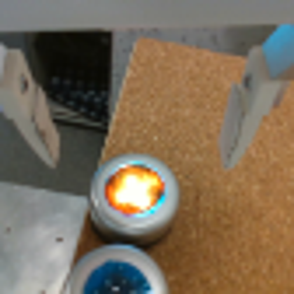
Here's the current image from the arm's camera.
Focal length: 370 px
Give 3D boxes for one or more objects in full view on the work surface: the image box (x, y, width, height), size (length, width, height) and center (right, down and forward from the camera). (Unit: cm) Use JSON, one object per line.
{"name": "silver round container", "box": [91, 154, 87, 91], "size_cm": [6.4, 6.3, 4.0], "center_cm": [-1.0, 4.3, 28.3]}

